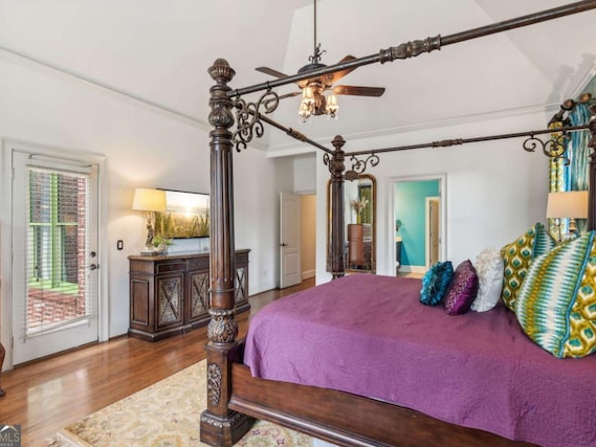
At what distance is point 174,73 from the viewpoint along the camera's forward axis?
413 cm

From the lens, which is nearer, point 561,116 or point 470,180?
point 561,116

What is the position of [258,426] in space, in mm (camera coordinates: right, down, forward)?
(-263, 1334, 2211)

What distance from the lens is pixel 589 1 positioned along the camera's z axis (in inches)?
51.4

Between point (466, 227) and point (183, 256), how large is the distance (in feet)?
12.6

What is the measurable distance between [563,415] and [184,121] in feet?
15.7

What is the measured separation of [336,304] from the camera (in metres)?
2.15

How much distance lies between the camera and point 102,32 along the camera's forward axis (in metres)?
3.27

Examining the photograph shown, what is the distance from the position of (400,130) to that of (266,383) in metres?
4.47

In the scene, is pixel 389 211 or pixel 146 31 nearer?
pixel 146 31

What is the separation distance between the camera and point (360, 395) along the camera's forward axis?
5.40 feet

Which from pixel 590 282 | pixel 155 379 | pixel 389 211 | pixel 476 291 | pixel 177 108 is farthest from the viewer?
pixel 389 211

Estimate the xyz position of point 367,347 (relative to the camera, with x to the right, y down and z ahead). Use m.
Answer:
(0.33, 0.59, 1.63)

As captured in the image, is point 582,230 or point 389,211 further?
point 389,211

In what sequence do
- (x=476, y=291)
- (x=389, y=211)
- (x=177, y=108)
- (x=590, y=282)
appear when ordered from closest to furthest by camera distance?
(x=590, y=282), (x=476, y=291), (x=177, y=108), (x=389, y=211)

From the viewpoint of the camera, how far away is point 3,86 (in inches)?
115

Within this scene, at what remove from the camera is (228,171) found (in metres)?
1.99

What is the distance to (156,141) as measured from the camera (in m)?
4.33

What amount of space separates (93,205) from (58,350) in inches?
59.5

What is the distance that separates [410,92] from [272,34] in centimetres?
206

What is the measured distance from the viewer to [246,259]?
523cm

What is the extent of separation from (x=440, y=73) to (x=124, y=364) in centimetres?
504

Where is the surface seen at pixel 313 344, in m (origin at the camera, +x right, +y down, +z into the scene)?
(0.08, 0.63, 1.75)
